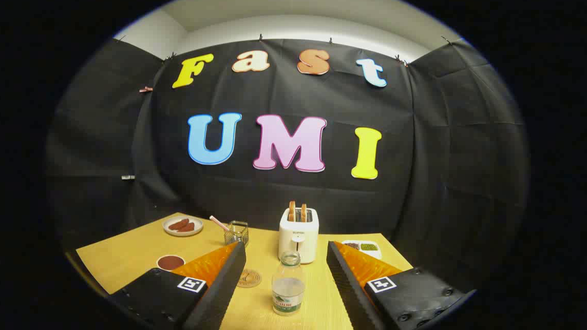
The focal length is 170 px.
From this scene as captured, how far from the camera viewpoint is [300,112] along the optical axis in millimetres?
804

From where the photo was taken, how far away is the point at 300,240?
0.433 metres

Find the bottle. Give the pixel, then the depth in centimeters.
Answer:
(288, 285), 19.0 centimeters

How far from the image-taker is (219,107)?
826 mm

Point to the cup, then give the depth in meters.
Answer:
[235,233], 0.510 meters

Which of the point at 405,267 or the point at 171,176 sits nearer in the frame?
the point at 405,267

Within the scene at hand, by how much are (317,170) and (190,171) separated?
707 millimetres

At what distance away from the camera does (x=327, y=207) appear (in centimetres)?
79.4

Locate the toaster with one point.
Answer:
[298,234]

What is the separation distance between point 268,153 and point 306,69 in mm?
596

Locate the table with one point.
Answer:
(125,257)

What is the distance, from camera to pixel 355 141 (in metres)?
0.800

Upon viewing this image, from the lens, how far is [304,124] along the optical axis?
2.620 ft

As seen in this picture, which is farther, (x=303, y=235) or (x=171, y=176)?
(x=171, y=176)

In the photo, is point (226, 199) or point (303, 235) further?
point (226, 199)

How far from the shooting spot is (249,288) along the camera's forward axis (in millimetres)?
298

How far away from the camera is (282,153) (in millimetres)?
801

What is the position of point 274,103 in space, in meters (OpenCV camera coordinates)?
(-0.095, -0.364, 0.809)

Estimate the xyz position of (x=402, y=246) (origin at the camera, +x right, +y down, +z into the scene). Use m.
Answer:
(0.684, 0.553, 0.757)

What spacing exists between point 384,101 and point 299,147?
602mm

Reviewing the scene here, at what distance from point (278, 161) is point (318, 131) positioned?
0.258 meters
